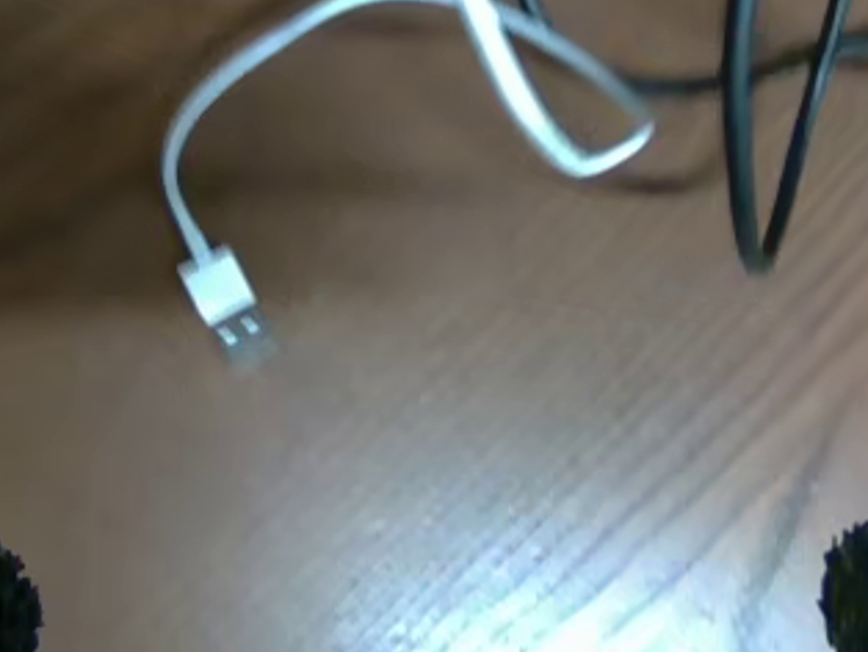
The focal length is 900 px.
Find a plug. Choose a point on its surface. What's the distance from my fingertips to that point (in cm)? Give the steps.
Where the fingertips would meet: pixel (417, 582), depth: about 9.5 cm
Plug: pixel (214, 277), depth: about 21.9 cm
Ahead = object depth - fingertip depth = 21.9 - 9.5 = 12.4 cm
Right of the fingertips: about -5.1 cm
Down from the fingertips: about -3.1 cm
Distance = sqrt(ahead^2 + right^2 + down^2) = sqrt(12.4^2 + (-5.1)^2 + (-3.1)^2) = 13.8 cm
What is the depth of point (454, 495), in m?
0.228
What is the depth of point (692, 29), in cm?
25.1
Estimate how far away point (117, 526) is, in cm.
21.2
